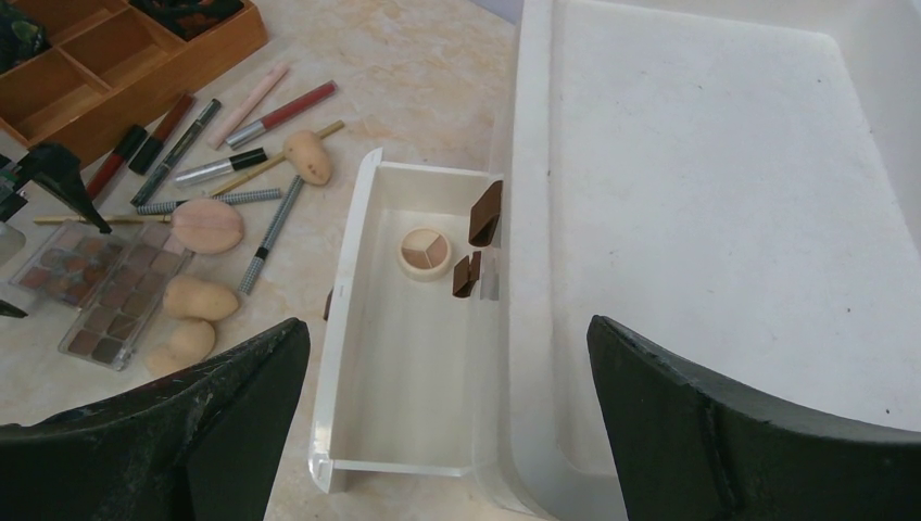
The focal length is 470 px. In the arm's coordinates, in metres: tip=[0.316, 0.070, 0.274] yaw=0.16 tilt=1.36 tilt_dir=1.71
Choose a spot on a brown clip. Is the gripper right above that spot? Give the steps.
Brown clip: at (488, 208)
Where the gripper would land: (418, 438)
Error right in the picture ≈ 0.023 m
Error up in the picture ≈ 0.081 m
Picture right, in the arm's axes = (cos(yaw), sin(yaw)) = (cos(0.16), sin(0.16)) = (0.987, 0.159)
Picture up, in the arm's axes = (-sin(yaw), cos(yaw)) = (-0.159, 0.987)
Move = error right * picture right + error up * picture up = 0.023 * (0.987, 0.159) + 0.081 * (-0.159, 0.987) = (0.010, 0.084) m
Target = tip + move = (0.316, 0.070) + (0.010, 0.084) = (0.326, 0.154) m
Length of the move = sqrt(0.010^2 + 0.084^2) = 0.085 m
Lined up (within 0.02 m)? 0.085 >= 0.02, so no
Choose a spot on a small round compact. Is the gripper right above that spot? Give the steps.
Small round compact: at (424, 252)
Where the gripper would land: (418, 438)
Error right in the picture ≈ -0.003 m
Error up in the picture ≈ 0.156 m
Picture right, in the arm's axes = (cos(yaw), sin(yaw)) = (cos(0.16), sin(0.16)) = (0.987, 0.159)
Picture up, in the arm's axes = (-sin(yaw), cos(yaw)) = (-0.159, 0.987)
Move = error right * picture right + error up * picture up = -0.003 * (0.987, 0.159) + 0.156 * (-0.159, 0.987) = (-0.028, 0.153) m
Target = tip + move = (0.316, 0.070) + (-0.028, 0.153) = (0.288, 0.223) m
Length of the move = sqrt((-0.028)^2 + 0.153^2) = 0.156 m
Lined up (within 0.02 m)? 0.156 >= 0.02, so no
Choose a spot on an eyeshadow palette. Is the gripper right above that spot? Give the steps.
Eyeshadow palette: at (100, 339)
Where the gripper would land: (418, 438)
Error right in the picture ≈ -0.267 m
Error up in the picture ≈ 0.071 m
Picture right, in the arm's axes = (cos(yaw), sin(yaw)) = (cos(0.16), sin(0.16)) = (0.987, 0.159)
Picture up, in the arm's axes = (-sin(yaw), cos(yaw)) = (-0.159, 0.987)
Move = error right * picture right + error up * picture up = -0.267 * (0.987, 0.159) + 0.071 * (-0.159, 0.987) = (-0.275, 0.028) m
Target = tip + move = (0.316, 0.070) + (-0.275, 0.028) = (0.041, 0.098) m
Length of the move = sqrt((-0.275)^2 + 0.028^2) = 0.276 m
Lined up (within 0.02 m)? 0.276 >= 0.02, so no
